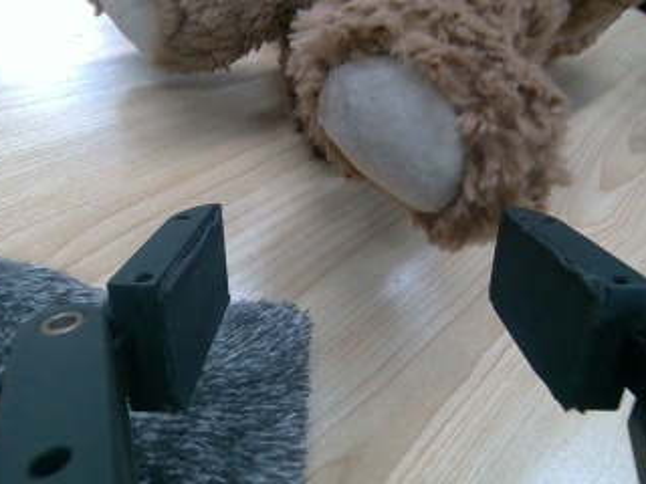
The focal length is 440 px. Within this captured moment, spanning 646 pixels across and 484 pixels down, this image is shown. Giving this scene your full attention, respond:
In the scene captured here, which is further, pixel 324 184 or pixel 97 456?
pixel 324 184

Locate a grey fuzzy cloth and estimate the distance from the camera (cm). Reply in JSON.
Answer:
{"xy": [239, 402], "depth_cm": 11.9}

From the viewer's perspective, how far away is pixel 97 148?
0.656ft

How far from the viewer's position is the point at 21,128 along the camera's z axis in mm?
199

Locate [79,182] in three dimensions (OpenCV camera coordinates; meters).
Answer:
(-0.103, -0.025, 0.188)

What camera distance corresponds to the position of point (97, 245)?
0.172m

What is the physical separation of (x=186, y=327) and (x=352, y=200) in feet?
0.450

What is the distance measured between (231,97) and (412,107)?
0.489ft

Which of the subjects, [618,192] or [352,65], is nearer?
[352,65]

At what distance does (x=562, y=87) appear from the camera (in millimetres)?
305

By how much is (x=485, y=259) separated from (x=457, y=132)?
10.2 centimetres

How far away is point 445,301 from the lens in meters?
0.184

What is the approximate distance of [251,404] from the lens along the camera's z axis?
120 mm

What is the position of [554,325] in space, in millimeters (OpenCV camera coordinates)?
(43, 16, 81)

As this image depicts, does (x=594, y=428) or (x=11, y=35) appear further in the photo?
(x=11, y=35)

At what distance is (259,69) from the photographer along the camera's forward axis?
255mm

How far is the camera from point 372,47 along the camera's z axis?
0.115 m

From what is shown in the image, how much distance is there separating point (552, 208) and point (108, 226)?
0.214 m
